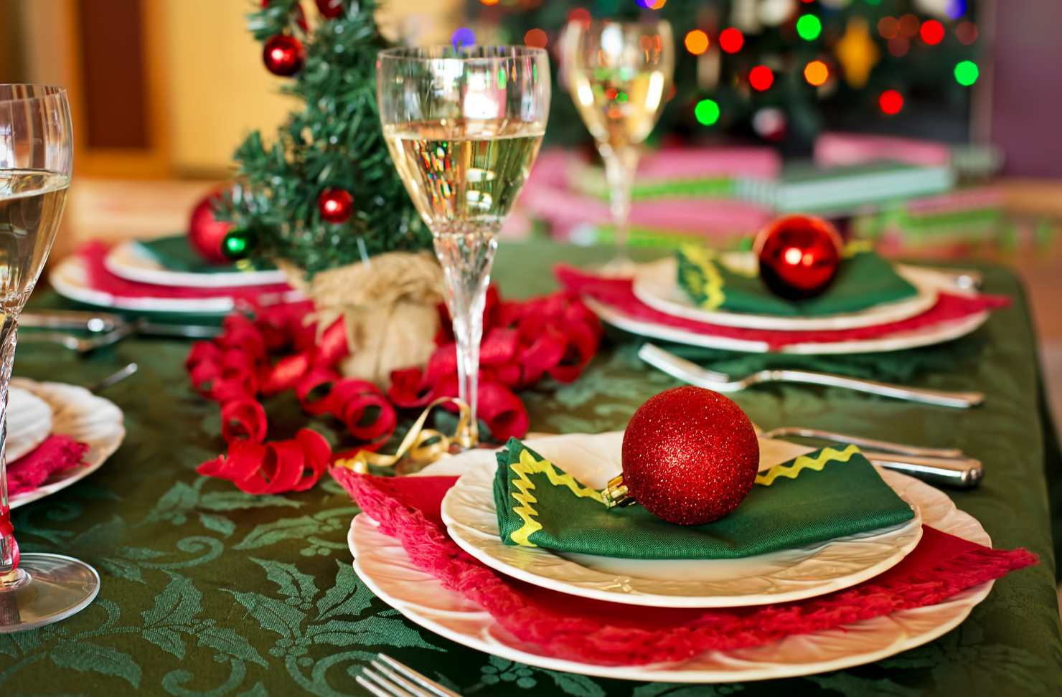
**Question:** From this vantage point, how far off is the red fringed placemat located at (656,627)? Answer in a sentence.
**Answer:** The camera is 64.3 centimetres from the red fringed placemat located at (656,627).

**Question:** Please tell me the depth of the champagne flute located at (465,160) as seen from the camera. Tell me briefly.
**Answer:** Depth: 81.9 centimetres.

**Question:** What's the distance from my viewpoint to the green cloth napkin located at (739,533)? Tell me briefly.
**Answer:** Looks like 70.2 centimetres.

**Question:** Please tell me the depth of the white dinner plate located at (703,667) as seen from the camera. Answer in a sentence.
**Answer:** The white dinner plate located at (703,667) sits about 61.5 centimetres away.

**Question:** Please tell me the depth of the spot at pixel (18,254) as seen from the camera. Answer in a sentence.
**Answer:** It's about 69.1 centimetres away.

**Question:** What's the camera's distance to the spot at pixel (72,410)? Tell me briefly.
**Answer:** 90.2 centimetres from the camera.

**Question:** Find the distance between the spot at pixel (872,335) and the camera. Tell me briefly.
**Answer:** 106.5 centimetres.

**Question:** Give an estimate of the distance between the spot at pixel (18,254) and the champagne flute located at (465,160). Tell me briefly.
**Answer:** About 23.9 centimetres apart.

